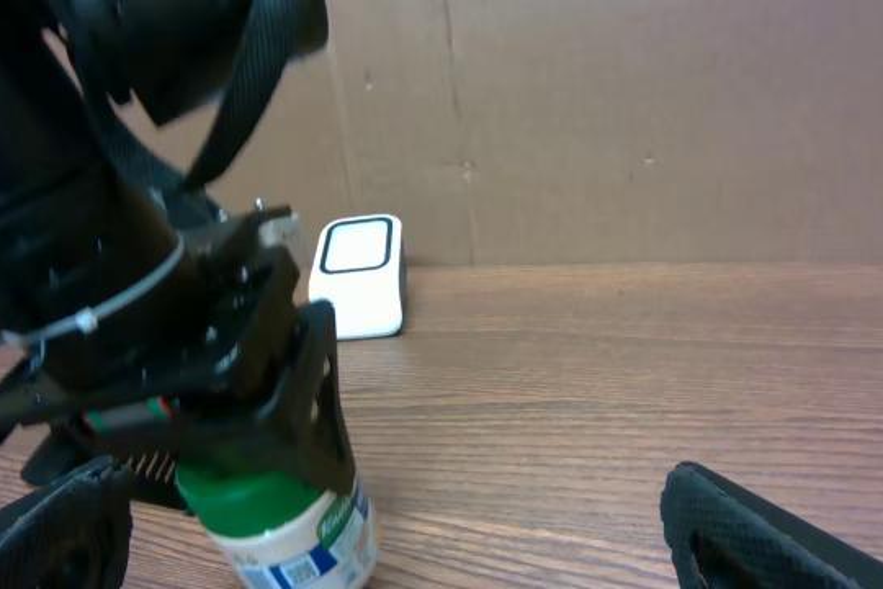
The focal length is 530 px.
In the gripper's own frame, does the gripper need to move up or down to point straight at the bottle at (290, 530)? down
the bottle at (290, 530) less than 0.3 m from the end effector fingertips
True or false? true
